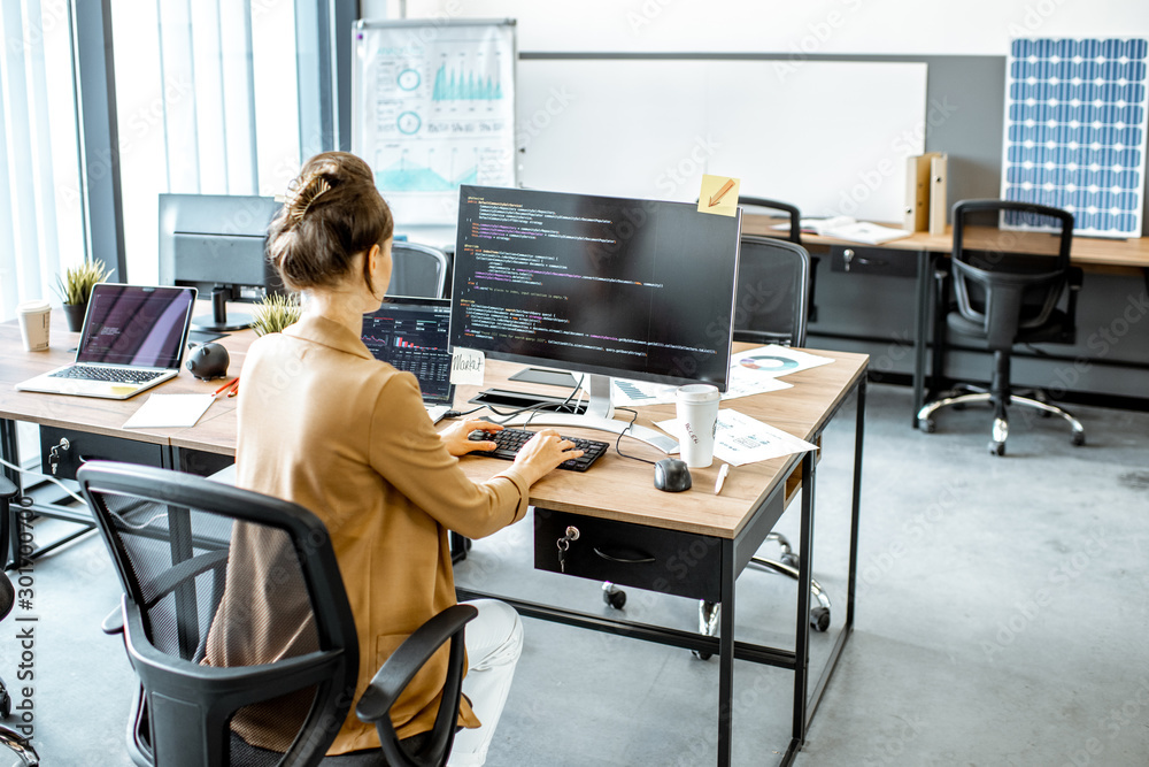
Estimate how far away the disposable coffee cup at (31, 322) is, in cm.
285.4
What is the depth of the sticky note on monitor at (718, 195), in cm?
204.1
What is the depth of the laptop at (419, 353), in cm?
235.2
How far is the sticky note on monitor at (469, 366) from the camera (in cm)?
231.2
